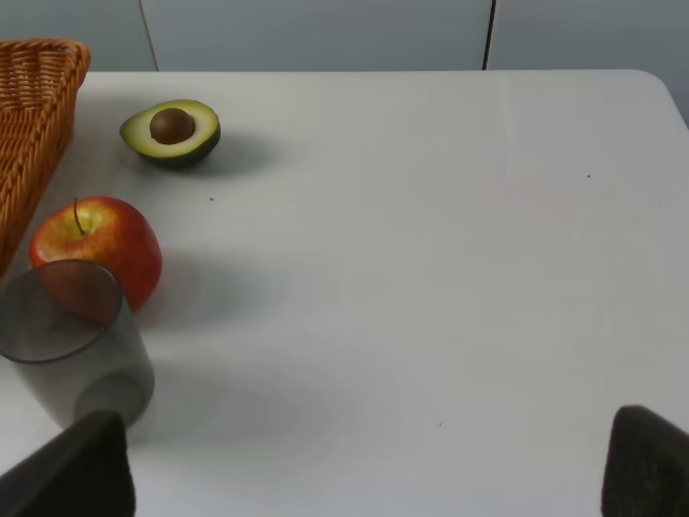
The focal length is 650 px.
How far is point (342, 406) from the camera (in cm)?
41.1
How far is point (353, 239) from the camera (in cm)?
50.7
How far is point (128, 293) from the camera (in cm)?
43.5
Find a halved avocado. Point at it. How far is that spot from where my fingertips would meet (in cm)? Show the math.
Where the fingertips would meet: pixel (367, 429), depth ≈ 12.0 cm
Halved avocado: pixel (170, 131), depth ≈ 54.1 cm
Ahead = object depth − fingertip depth = 54.1 − 12.0 = 42.1 cm
Right of the fingertips ≈ -14.7 cm
Down from the fingertips ≈ -13.9 cm
Straight-line distance = √(ahead² + right² + down²) = √(42.1² + (-14.7)² + (-13.9)²) = 46.7 cm
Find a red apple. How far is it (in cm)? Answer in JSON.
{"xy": [98, 243], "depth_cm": 41.4}
